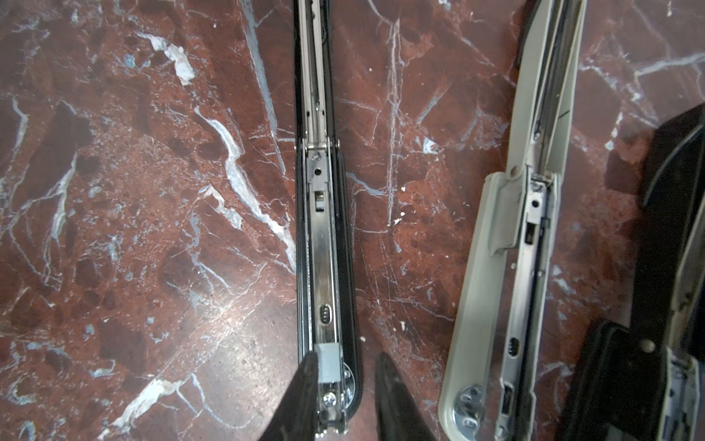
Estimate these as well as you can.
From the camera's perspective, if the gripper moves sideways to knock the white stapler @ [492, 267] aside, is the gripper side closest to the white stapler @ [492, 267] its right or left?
Right.

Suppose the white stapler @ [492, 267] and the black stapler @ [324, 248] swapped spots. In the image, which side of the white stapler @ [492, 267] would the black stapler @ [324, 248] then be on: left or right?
Right.

